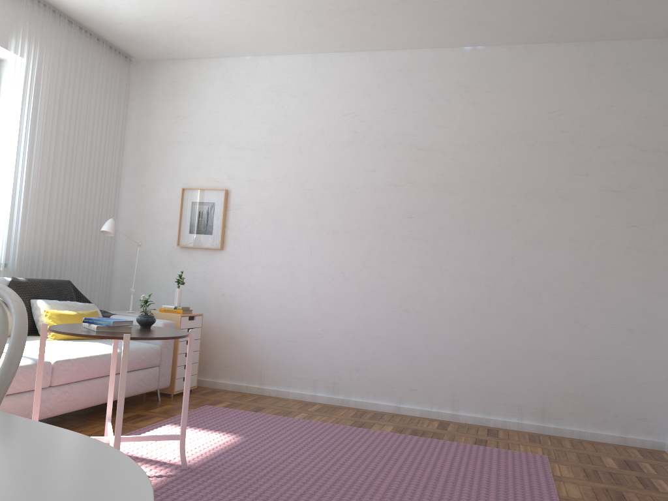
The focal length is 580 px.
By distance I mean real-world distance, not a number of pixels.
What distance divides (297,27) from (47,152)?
2.14 metres

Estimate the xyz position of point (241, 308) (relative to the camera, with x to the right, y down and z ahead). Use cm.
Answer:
(-80, 41, 496)

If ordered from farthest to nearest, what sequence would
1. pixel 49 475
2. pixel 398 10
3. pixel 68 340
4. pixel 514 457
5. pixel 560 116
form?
pixel 560 116, pixel 398 10, pixel 68 340, pixel 514 457, pixel 49 475

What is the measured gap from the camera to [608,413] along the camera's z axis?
161 inches

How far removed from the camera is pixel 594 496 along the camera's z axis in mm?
2907

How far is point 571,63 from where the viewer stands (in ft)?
14.2

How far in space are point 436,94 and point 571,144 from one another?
109cm

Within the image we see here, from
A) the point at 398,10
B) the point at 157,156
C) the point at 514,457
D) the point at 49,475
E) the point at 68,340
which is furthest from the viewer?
the point at 157,156

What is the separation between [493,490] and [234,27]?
3.73 meters

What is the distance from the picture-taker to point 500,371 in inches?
170

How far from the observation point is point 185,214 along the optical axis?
5119mm

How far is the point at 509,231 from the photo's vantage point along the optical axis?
437cm

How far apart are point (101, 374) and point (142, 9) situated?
2.69m

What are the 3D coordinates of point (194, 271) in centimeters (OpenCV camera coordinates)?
(-123, 10, 511)

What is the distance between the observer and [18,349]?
858mm

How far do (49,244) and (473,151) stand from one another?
338 cm

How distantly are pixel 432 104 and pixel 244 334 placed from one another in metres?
2.46

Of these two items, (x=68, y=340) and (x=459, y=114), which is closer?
(x=68, y=340)

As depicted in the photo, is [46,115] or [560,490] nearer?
[560,490]

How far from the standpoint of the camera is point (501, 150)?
4426 mm

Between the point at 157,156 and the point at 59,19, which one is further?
the point at 157,156

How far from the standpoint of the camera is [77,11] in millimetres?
4451

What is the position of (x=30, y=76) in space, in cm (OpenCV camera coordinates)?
(-221, -134, 421)
